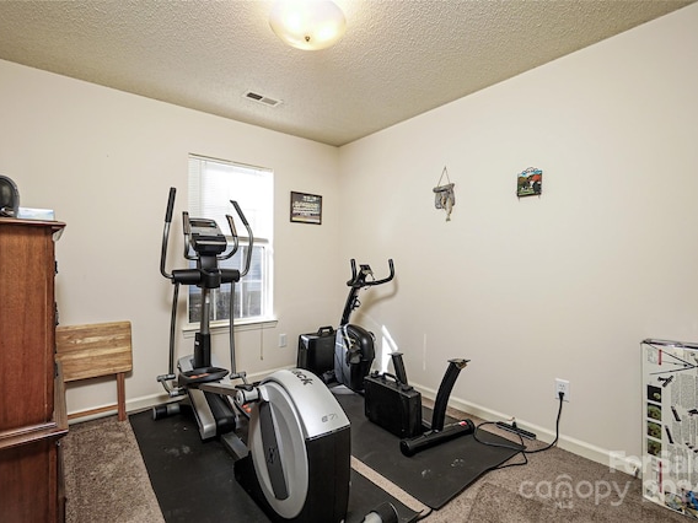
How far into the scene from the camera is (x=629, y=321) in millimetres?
2113

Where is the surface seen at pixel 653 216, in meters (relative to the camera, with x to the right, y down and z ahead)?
(1.66, -0.24, 2.03)

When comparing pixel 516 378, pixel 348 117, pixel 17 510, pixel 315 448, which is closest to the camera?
pixel 17 510

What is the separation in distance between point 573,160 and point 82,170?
3.38 m

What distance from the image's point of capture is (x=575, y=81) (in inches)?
90.8

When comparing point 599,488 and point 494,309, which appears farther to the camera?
point 494,309

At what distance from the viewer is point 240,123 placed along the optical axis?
344cm

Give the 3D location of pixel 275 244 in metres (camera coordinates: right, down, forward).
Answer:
(-0.74, -0.17, 3.69)

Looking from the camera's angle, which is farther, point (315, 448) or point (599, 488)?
point (599, 488)

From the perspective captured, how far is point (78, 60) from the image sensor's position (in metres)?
2.38

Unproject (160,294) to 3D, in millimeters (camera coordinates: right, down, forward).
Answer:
(-1562, 270, 3002)

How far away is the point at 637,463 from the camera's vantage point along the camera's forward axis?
81.6 inches

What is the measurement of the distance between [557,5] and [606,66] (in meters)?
0.57

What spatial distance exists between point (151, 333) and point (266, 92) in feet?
7.01

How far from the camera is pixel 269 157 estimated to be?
11.9 ft

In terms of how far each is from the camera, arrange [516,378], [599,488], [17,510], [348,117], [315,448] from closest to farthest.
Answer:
[17,510], [315,448], [599,488], [516,378], [348,117]

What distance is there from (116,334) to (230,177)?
1642 millimetres

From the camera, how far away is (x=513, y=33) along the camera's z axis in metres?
2.12

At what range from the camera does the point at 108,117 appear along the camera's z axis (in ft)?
9.06

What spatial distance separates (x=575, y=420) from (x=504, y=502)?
826mm

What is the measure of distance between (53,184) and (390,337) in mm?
2959

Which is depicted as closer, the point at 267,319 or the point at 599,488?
the point at 599,488

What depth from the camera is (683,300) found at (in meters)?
1.94
